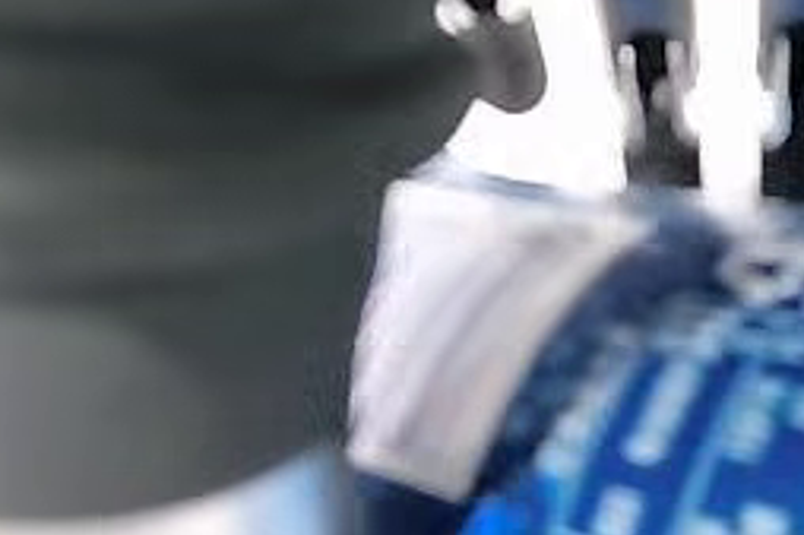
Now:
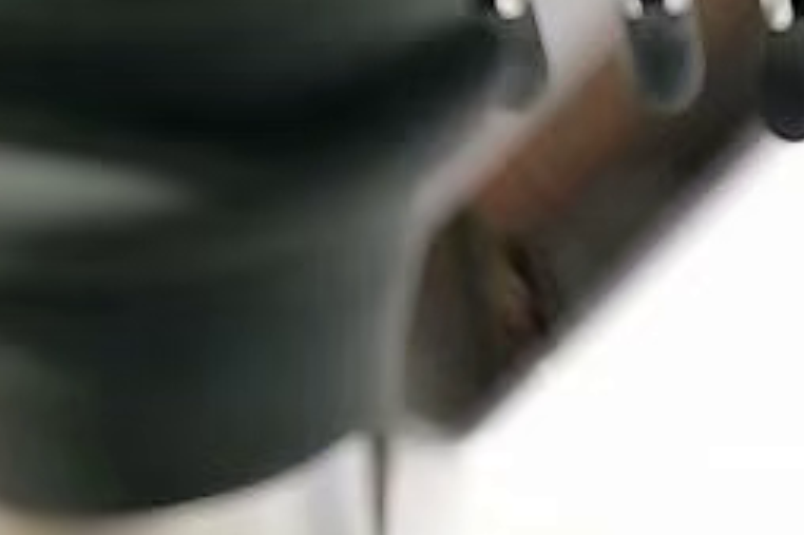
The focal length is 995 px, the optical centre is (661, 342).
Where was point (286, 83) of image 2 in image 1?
on the gripper
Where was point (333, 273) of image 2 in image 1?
on the gripper
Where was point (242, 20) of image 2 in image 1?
on the gripper
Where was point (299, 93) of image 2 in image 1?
on the gripper
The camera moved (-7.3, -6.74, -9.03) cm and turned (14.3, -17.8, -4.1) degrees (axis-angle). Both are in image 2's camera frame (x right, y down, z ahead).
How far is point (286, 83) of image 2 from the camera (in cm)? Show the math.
In image 1: it moves with the camera, so can't triangulate
Depth ≈ 5.2 cm
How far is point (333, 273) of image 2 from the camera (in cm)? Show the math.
In image 1: it moves with the camera, so can't triangulate
Depth ≈ 6.3 cm
